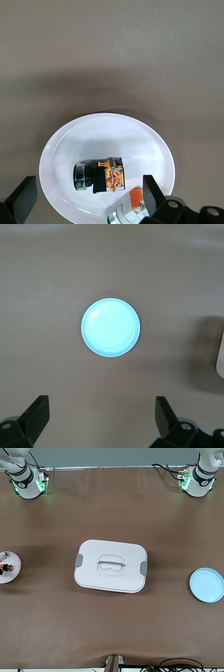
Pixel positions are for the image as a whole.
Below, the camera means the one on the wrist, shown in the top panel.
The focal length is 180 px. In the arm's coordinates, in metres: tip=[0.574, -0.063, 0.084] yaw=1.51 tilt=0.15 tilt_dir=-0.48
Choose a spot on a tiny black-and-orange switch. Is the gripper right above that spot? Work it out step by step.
Tiny black-and-orange switch: pixel (99, 176)
Going straight down, the gripper lands at: (97, 138)
Gap right in the image ≈ 0.004 m
Gap up in the image ≈ -0.045 m
Image right, in the arm's axes = (cos(yaw), sin(yaw)) = (cos(1.51), sin(1.51)) = (0.061, 0.998)
Image up, in the arm's axes = (-sin(yaw), cos(yaw)) = (-0.998, 0.061)
Move = gap right × image right + gap up × image up = 0.004 × (0.061, 0.998) + (-0.045) × (-0.998, 0.061) = (0.045, 0.001) m
Goal = tip + move = (0.574, -0.063) + (0.045, 0.001) = (0.619, -0.062) m
Length of the move = √(0.045² + 0.001²) = 0.045 m
Lined up (within 0.02 m)? 0.045 ≥ 0.02, so no
